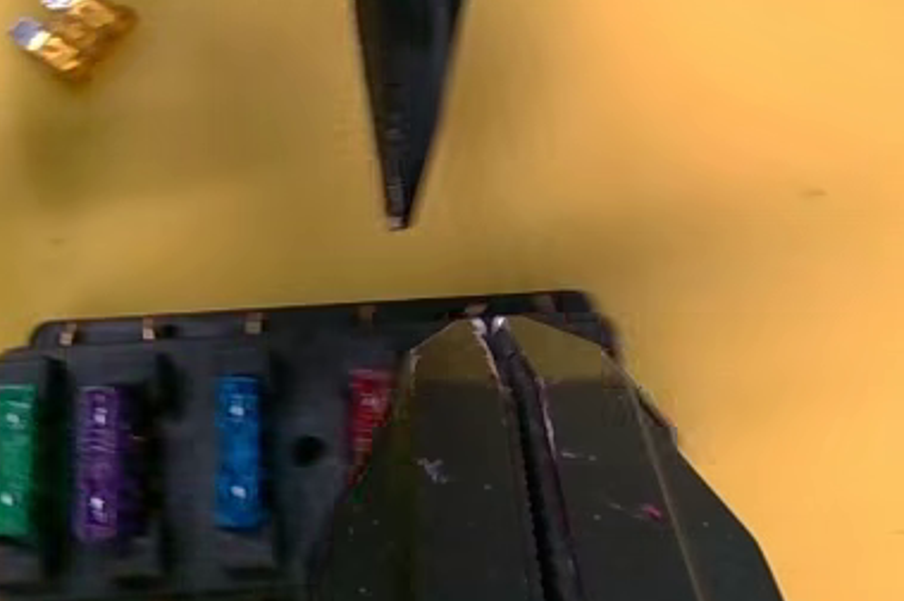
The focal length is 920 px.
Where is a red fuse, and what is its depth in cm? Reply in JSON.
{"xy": [358, 411], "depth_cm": 14.0}
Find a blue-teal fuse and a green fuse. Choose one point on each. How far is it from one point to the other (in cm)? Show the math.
Blue-teal fuse: at (237, 399), depth ≈ 13.8 cm
Green fuse: at (15, 404), depth ≈ 13.5 cm
Difference across the image ≈ 3.3 cm
Depth difference = 13.8 − 13.5 = 0.3 cm
Total distance = √(difference across the image² + depth difference²) = √(3.3² + 0.3²) = 3.3 cm
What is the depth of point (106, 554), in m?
0.134
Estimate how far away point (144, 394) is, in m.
0.140
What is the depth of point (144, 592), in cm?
13.3
